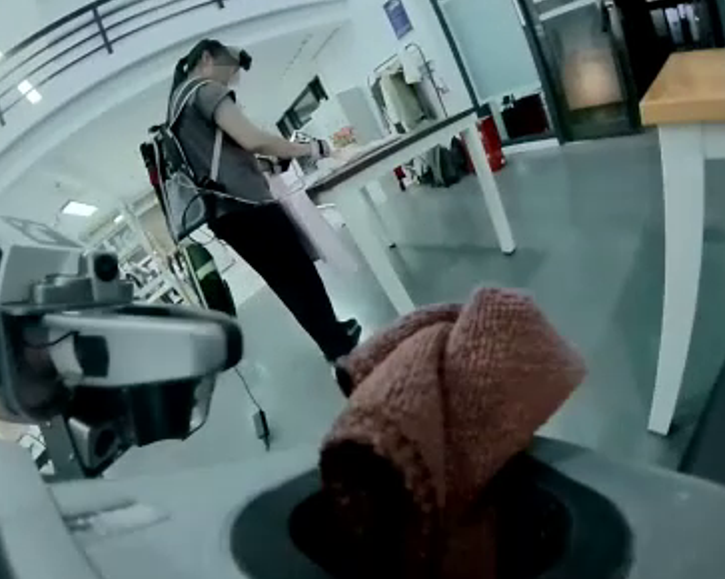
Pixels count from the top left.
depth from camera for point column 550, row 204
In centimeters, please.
155.3 cm.

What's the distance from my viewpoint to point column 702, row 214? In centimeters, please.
21.1 cm.

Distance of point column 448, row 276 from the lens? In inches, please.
61.1 in.

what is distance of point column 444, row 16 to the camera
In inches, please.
91.0 in.

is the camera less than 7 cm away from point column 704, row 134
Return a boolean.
False

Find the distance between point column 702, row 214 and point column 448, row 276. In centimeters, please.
134.1 cm.

